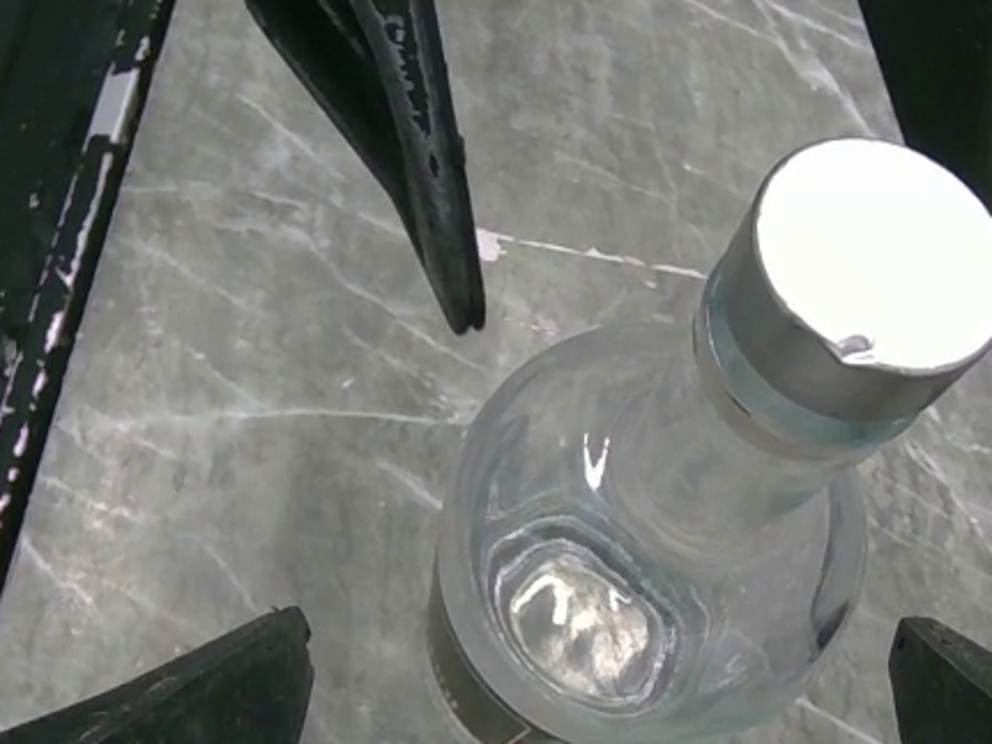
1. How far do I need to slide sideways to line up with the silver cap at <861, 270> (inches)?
Right: 1.3 in.
